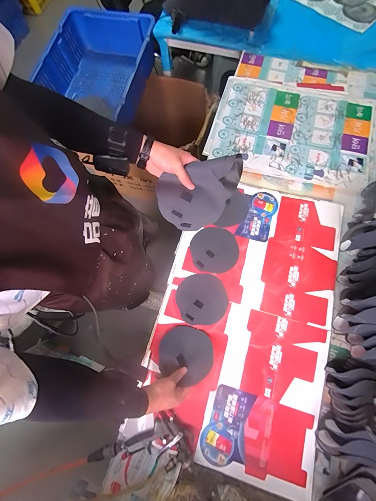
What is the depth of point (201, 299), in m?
0.686
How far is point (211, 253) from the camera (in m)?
0.733
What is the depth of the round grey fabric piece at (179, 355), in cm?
63.1
